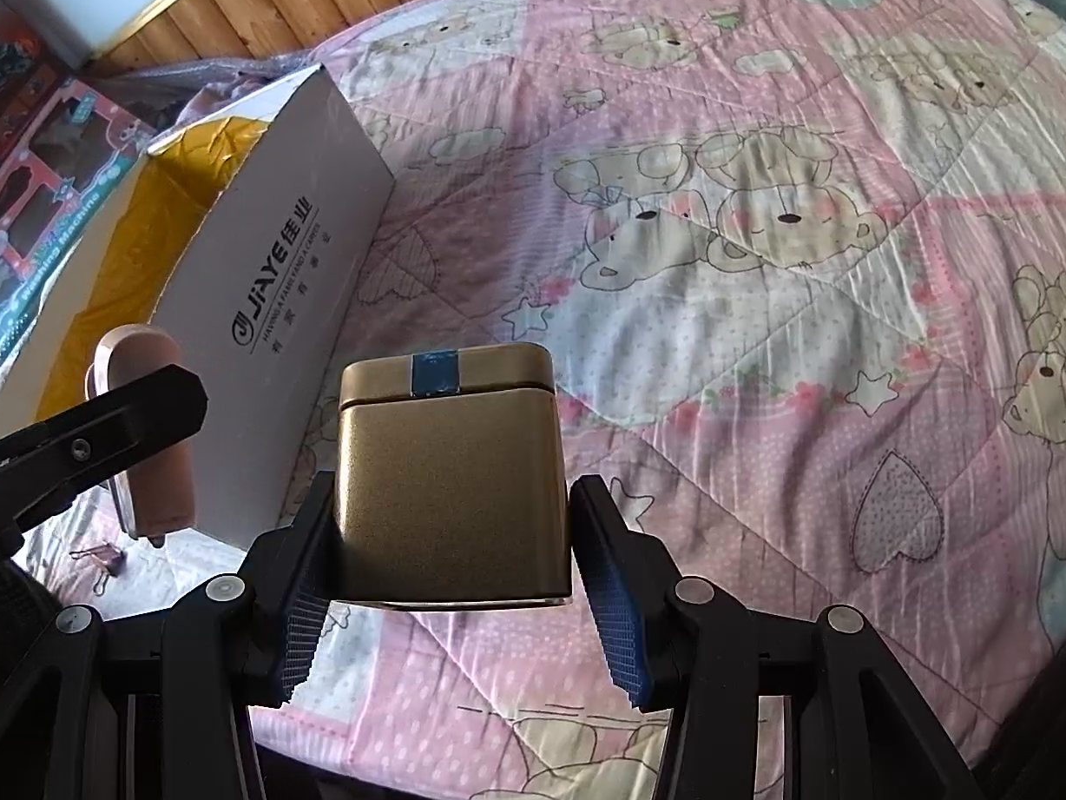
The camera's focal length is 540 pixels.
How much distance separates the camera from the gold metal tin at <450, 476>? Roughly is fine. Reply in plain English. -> Looking through the camera, the gold metal tin at <450, 476> is about 0.10 meters away.
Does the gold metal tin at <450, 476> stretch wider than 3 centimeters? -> Yes.
